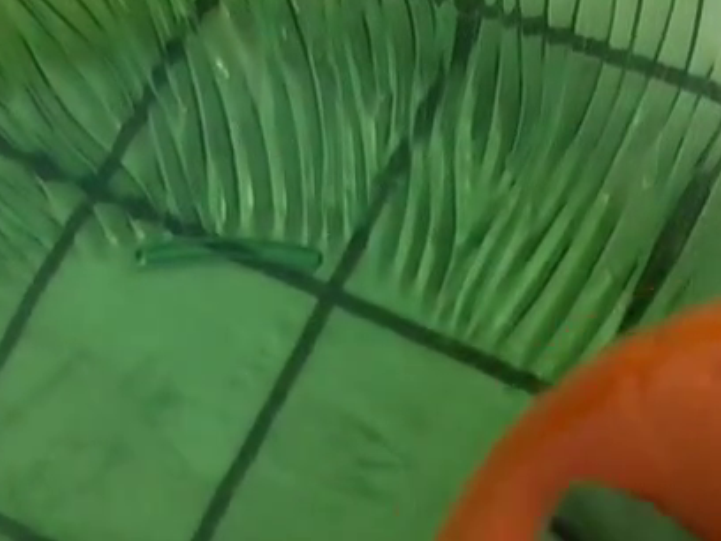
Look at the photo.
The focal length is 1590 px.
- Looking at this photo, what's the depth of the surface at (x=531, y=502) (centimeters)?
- 14.0 centimeters
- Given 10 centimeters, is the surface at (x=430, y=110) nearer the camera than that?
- no
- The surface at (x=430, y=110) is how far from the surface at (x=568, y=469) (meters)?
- 0.101 meters
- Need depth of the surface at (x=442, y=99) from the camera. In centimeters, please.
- 23.0 centimeters
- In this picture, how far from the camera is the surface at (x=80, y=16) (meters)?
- 0.245 meters
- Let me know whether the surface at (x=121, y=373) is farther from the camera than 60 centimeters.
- no
